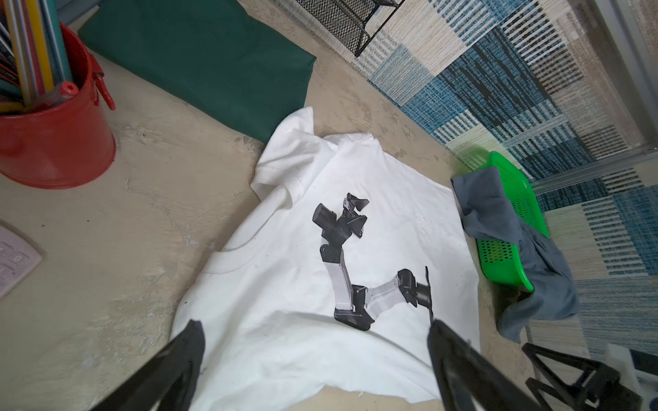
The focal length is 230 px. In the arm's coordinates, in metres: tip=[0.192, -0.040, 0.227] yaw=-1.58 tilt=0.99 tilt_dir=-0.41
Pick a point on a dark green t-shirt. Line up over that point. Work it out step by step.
Dark green t-shirt: at (199, 53)
Going straight down, the gripper lands at: (215, 316)
Gap right in the picture ≈ -0.080 m
Gap up in the picture ≈ 0.326 m
Picture right, in the arm's axes = (cos(yaw), sin(yaw)) = (cos(-1.58), sin(-1.58)) = (-0.009, -1.000)
Picture up, in the arm's axes = (-sin(yaw), cos(yaw)) = (1.000, -0.009)
Move = gap right × picture right + gap up × picture up = -0.080 × (-0.009, -1.000) + 0.326 × (1.000, -0.009) = (0.327, 0.077) m
Target = tip + move = (0.192, -0.040) + (0.327, 0.077) = (0.519, 0.037) m
Length of the move = √(0.327² + 0.077²) = 0.336 m
Lined up to begin with (within 0.02 m)? 0.336 ≥ 0.02, so no
